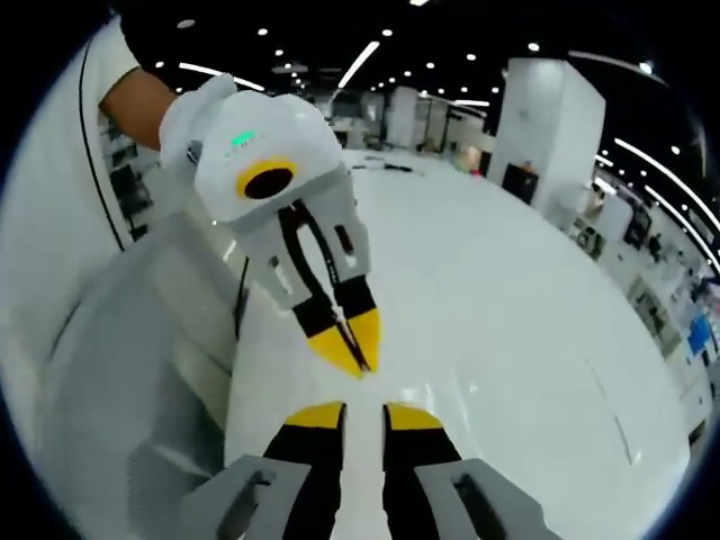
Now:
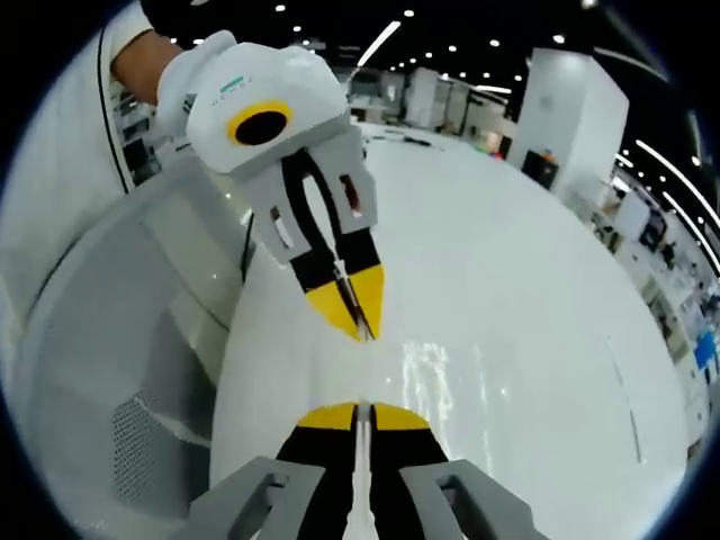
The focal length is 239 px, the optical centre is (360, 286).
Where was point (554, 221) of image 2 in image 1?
[535, 237]
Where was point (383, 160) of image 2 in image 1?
[367, 190]
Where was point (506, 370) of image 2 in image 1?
[490, 394]
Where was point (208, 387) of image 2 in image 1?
[216, 426]
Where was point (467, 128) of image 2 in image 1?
[447, 144]
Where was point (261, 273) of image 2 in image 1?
[259, 315]
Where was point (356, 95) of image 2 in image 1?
[337, 117]
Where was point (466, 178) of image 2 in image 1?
[447, 202]
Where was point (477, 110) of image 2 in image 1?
[457, 125]
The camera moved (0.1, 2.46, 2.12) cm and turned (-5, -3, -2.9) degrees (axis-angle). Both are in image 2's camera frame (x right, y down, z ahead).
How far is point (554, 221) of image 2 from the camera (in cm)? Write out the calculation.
Same point in image 1: (535, 237)
Lens distortion: too large to triangulate
Estimated depth ~ 58.0 cm
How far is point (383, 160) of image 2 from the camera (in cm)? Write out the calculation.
Same point in image 1: (367, 190)
Lens distortion: too large to triangulate
Estimated depth ~ 65.4 cm
